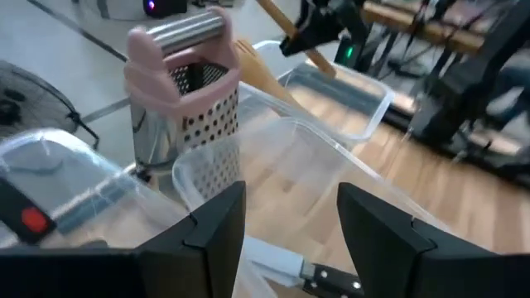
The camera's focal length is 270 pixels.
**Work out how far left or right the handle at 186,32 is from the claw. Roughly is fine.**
left: 0.09 meters

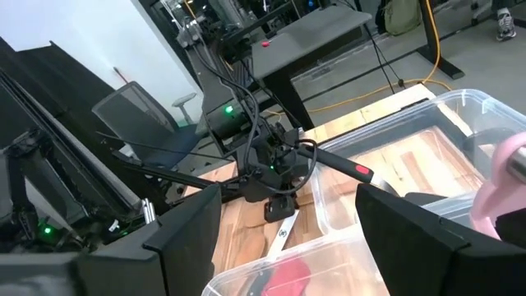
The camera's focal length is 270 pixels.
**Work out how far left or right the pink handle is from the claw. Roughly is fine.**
right: 0.14 meters

